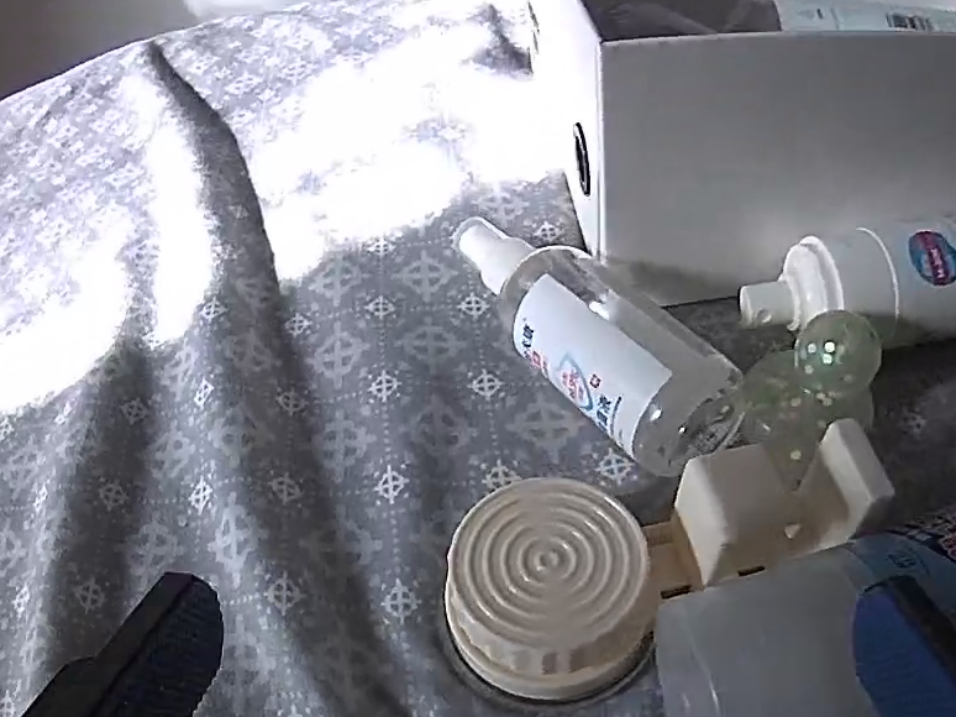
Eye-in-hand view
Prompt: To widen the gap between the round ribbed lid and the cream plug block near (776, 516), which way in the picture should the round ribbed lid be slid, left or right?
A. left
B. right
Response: A.

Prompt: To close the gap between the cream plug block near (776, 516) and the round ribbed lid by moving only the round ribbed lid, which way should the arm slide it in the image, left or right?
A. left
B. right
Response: B.

